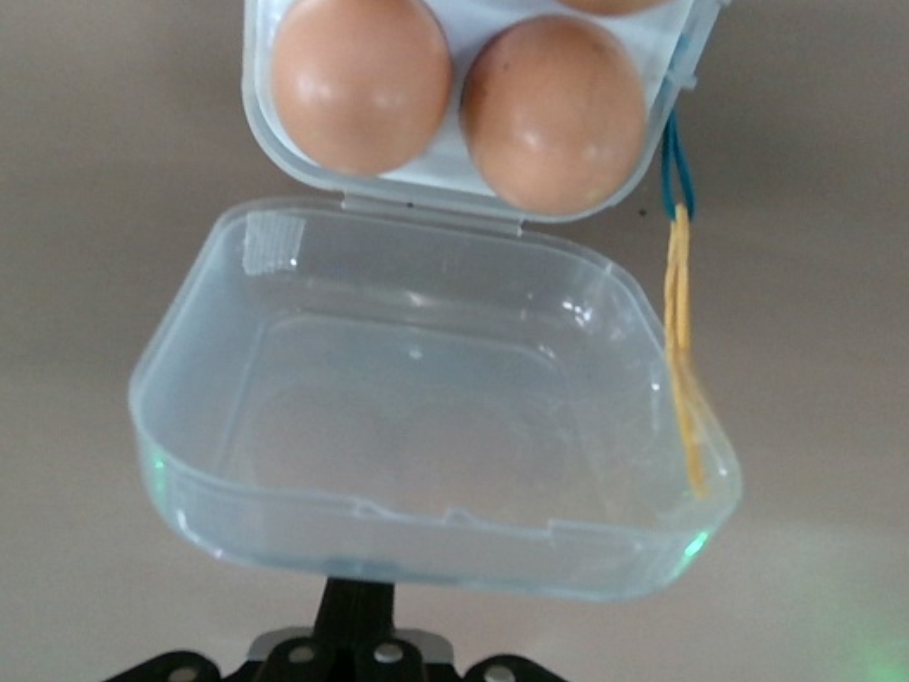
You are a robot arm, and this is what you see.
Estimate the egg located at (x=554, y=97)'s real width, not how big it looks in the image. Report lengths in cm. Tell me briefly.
Best guess: 4.2 centimetres.
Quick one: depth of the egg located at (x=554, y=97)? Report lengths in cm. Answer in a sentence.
It's 14.6 centimetres away.
